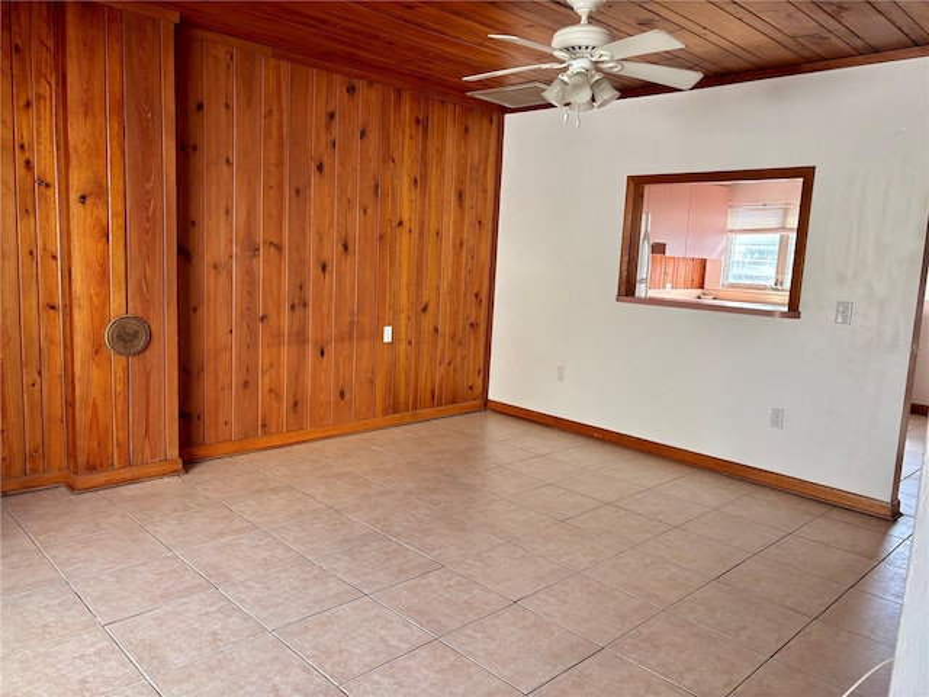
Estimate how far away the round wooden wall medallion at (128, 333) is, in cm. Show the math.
Edge pixels: (104, 336), (151, 336)
Actual size ≈ 23.4 cm
Size in pixels = 151 − 104 = 47 px
Focal length ≈ 680 px
Depth = focal length × actual size ÷ size in pixels = 680 × 23.4 ÷ 47 = 338.6 cm
